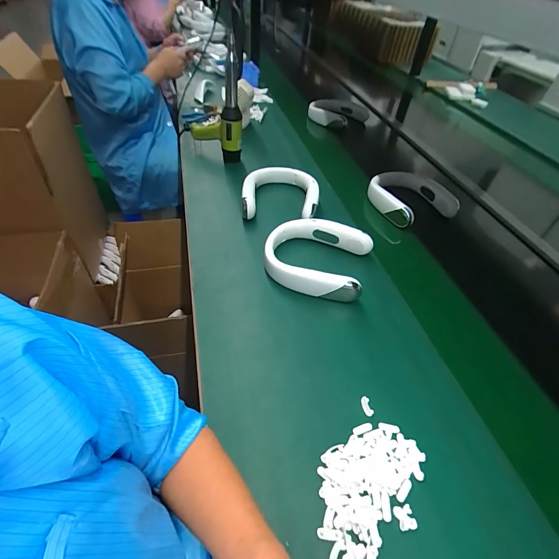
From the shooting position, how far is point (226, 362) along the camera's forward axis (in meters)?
0.504

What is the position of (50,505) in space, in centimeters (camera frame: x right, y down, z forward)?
(-12.8, 12.6, 18.0)

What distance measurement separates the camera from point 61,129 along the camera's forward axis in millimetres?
742

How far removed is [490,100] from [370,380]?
49.41 inches

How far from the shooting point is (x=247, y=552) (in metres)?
0.272

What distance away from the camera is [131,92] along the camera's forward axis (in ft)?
2.582

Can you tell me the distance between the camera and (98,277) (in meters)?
1.091

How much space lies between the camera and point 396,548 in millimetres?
358

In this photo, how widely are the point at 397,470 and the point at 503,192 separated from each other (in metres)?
1.429

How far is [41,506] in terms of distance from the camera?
175mm

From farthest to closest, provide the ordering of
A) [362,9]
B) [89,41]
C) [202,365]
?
[362,9]
[89,41]
[202,365]

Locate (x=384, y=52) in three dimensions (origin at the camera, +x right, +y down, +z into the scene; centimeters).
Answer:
(44.7, -96.5, 136.0)

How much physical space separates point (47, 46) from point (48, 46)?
11 mm

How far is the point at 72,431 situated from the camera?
0.186 m

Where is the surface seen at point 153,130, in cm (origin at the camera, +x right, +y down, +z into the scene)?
(-38.1, -45.0, 97.1)

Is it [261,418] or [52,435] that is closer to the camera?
[52,435]

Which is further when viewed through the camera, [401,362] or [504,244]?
[504,244]

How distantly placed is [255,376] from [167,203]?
2.973ft

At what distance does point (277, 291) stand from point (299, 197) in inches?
11.13

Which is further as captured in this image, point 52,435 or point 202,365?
point 202,365

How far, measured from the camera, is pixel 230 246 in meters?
0.665

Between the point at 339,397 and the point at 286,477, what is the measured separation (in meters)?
0.131

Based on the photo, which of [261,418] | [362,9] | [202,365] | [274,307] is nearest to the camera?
[261,418]
